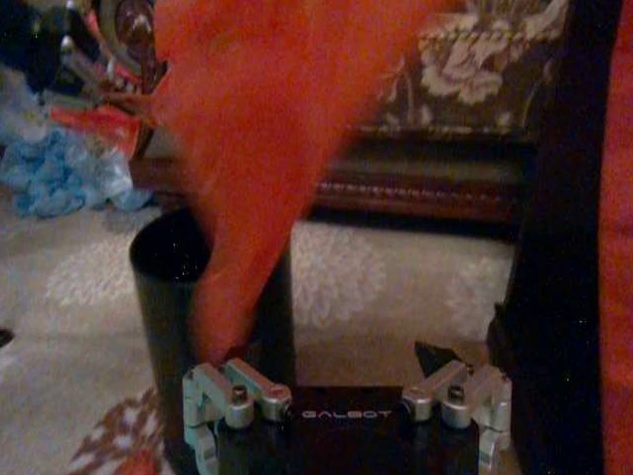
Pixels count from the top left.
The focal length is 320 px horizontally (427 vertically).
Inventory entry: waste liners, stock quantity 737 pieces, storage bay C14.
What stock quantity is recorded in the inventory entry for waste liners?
737 pieces
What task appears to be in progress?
Possibly placing orange-red material into a bin
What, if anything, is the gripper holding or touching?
An orange-red piece of material hangs close to the gripper, but it is not clear whether the gripper is holding or touching it.
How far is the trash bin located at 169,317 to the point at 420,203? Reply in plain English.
I get 767 millimeters.
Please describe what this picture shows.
A robotic gripper marked "GALBOT" is seen in front of a dark cylindrical bin and a blurred piece of orange-red material, with a patterned carpet, floral upholstered furniture and crumpled plastic bags in the background.
